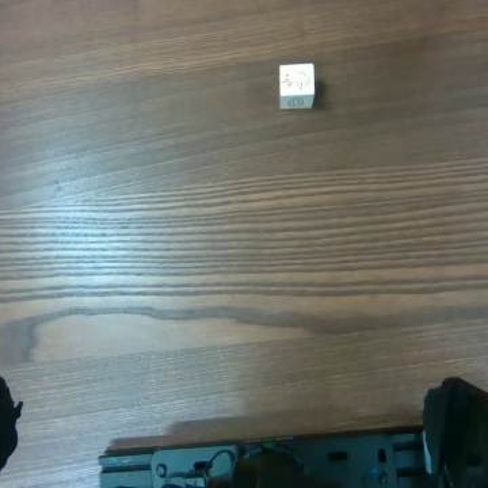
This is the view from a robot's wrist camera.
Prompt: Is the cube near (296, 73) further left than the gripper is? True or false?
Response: false

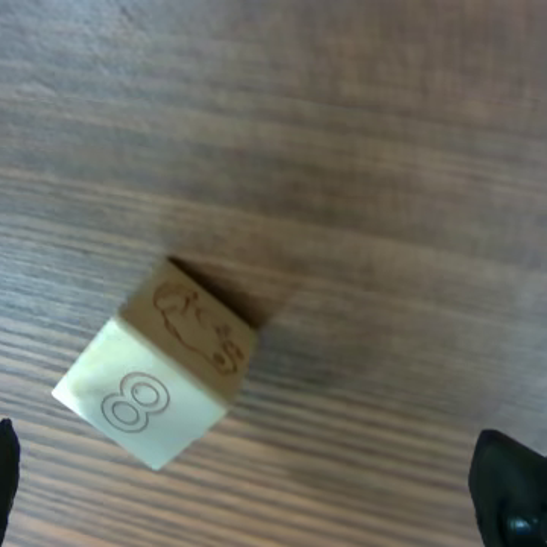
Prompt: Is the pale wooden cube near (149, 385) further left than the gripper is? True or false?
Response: true

